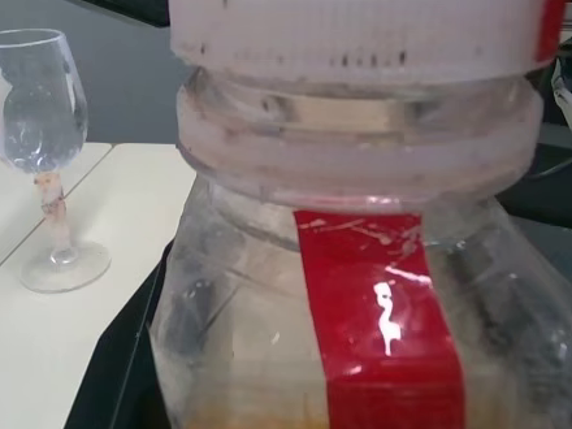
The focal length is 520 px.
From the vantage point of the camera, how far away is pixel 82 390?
2.50 inches

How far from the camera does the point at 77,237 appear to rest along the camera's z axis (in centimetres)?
45.2

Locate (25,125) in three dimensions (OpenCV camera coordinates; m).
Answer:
(-0.170, -0.058, 0.328)

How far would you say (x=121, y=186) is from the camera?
534mm

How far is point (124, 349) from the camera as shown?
0.067 m

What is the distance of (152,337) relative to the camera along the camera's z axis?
0.067 meters

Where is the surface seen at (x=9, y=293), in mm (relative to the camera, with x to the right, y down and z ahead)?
(-208, 59, 384)

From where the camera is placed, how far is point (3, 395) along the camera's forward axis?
0.301m

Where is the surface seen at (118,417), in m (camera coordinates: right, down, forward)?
(-0.019, 0.024, 0.060)

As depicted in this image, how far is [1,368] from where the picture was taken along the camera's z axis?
31.9 centimetres

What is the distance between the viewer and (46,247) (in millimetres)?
439

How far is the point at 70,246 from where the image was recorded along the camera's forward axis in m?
0.428
